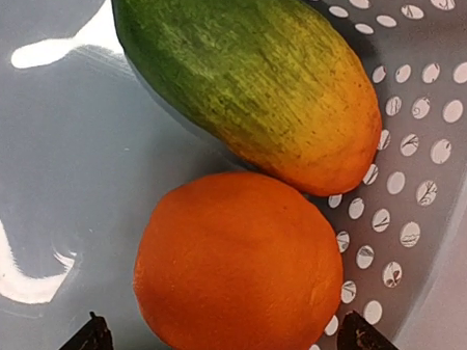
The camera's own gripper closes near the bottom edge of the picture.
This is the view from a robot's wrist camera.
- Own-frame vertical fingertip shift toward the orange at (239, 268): up
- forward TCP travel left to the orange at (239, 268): 0.8 cm
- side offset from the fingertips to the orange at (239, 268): right 0.4 cm
